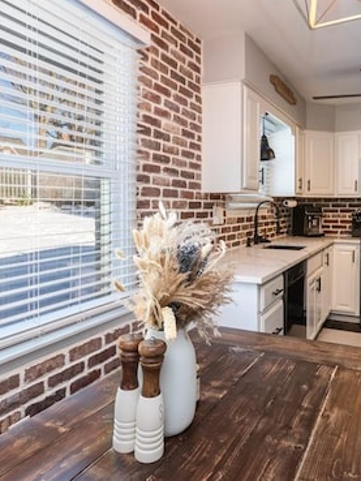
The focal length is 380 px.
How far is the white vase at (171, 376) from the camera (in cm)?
86.2
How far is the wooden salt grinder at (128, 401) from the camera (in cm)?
81.2
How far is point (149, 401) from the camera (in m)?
0.787
